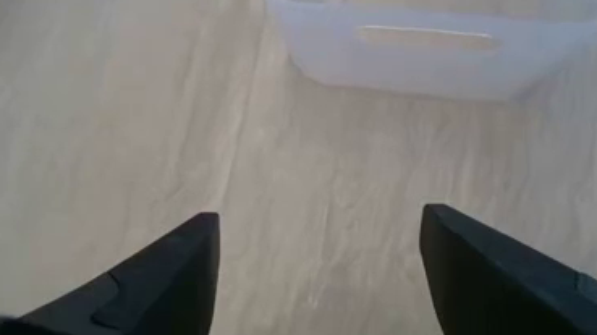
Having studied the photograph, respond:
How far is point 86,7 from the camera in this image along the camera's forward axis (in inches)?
11.46

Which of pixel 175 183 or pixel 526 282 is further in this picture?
pixel 175 183

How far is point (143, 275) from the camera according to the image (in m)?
0.07

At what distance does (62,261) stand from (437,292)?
0.21 metres

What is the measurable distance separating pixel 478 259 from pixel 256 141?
0.609 feet

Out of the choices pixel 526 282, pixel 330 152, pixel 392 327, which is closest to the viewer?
pixel 526 282

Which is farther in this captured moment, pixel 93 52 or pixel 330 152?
pixel 93 52

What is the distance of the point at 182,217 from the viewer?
0.831 ft

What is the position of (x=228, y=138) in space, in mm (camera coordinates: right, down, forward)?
(-36, -15, 263)

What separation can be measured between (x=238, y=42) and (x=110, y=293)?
228mm

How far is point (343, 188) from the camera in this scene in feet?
0.83

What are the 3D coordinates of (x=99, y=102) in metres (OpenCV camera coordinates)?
(-0.108, -0.035, 0.273)

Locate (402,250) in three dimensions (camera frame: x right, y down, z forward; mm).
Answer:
(46, 37, 243)

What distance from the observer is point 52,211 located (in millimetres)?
258

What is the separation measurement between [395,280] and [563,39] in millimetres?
119

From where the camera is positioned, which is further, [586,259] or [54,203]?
[54,203]

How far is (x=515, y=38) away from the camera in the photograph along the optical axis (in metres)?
0.19

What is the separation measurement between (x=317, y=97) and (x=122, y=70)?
10.8cm

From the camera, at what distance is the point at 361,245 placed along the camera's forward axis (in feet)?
0.80

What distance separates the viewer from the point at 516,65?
0.22 meters

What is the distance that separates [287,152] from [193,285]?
0.594 ft

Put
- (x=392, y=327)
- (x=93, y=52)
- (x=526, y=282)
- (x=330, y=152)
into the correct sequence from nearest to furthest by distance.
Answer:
(x=526, y=282) < (x=392, y=327) < (x=330, y=152) < (x=93, y=52)

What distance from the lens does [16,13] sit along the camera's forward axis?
293 millimetres
